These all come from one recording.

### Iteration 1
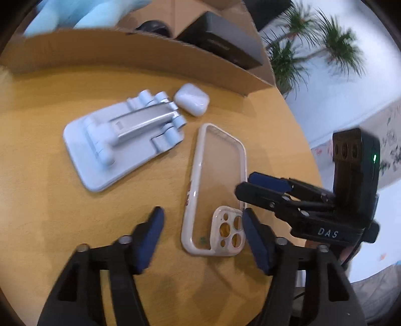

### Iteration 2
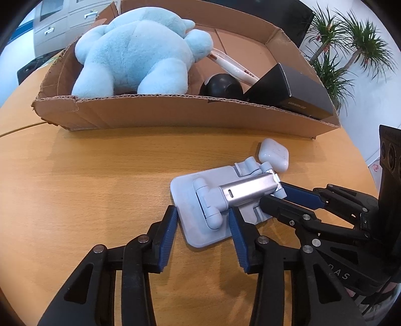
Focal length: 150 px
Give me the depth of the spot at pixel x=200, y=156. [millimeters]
The spot at pixel x=200, y=156 appears at a camera distance of 169 mm.
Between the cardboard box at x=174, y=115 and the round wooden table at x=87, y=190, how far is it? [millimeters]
The round wooden table at x=87, y=190 and the cardboard box at x=174, y=115 sit about 112 mm from each other.
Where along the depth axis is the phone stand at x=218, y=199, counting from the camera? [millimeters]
The distance between the lens and the phone stand at x=218, y=199 is 123 mm.
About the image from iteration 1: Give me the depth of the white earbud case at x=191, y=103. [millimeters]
The picture puts the white earbud case at x=191, y=103 at a depth of 151 mm.
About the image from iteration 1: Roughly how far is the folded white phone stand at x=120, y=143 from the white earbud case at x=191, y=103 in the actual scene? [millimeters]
The direct distance between the folded white phone stand at x=120, y=143 and the white earbud case at x=191, y=103 works out to 87 mm.
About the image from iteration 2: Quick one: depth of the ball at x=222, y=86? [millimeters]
The camera sees the ball at x=222, y=86 at a depth of 155 mm.
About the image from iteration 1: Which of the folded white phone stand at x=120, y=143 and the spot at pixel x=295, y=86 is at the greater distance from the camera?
In terms of distance to the camera, between the folded white phone stand at x=120, y=143 and the spot at pixel x=295, y=86 the larger belongs to the spot at pixel x=295, y=86.
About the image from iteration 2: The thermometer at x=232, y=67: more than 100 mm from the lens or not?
Yep
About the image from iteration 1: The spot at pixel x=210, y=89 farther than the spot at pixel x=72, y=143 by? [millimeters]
The range offset of the spot at pixel x=210, y=89 beyond the spot at pixel x=72, y=143 is 134 mm.
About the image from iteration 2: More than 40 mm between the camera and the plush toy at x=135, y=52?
Yep
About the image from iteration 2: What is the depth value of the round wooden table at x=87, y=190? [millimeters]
By my estimate, the round wooden table at x=87, y=190 is 120 mm from the camera.
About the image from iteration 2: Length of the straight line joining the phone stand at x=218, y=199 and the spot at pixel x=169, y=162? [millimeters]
A string stretched from the phone stand at x=218, y=199 to the spot at pixel x=169, y=162 would measure 65 mm.
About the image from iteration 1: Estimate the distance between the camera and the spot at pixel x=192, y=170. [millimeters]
The camera's distance to the spot at pixel x=192, y=170 comes out to 142 mm.
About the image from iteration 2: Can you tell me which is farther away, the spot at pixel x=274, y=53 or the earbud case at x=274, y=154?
Of the spot at pixel x=274, y=53 and the earbud case at x=274, y=154, the more distant from the viewpoint is the spot at pixel x=274, y=53.
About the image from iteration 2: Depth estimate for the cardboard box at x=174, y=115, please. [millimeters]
The z-distance from the camera to the cardboard box at x=174, y=115 is 143 mm.
